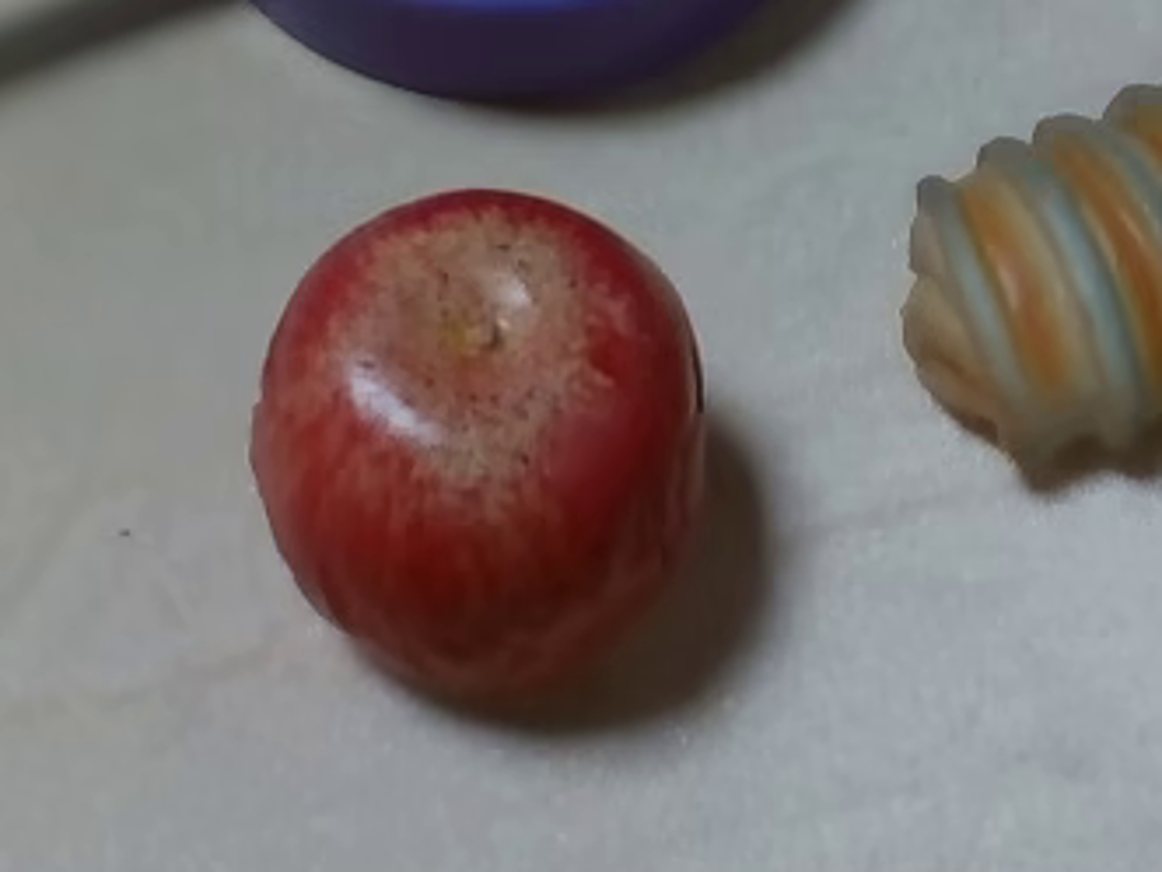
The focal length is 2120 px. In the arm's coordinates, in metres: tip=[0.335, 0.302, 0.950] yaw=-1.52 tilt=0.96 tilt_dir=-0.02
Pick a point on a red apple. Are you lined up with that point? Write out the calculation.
Red apple: at (484, 428)
Where the gripper would land, going straight down: below the image
Offset right in the image ≈ 0.002 m
Offset up in the image ≈ 0.091 m
Image right, in the arm's axes = (cos(yaw), sin(yaw)) = (cos(-1.52), sin(-1.52)) = (0.051, -0.999)
Image up, in the arm's axes = (-sin(yaw), cos(yaw)) = (0.999, 0.051)
Move = offset right × image right + offset up × image up = 0.002 × (0.051, -0.999) + 0.091 × (0.999, 0.051) = (0.091, 0.003) m
New position = tip + move = (0.335, 0.302) + (0.091, 0.003) = (0.426, 0.305) m
Distance to move = √(0.091² + 0.003²) = 0.091 m
Lined up (within 0.02 m)? 0.091 ≥ 0.02, so no
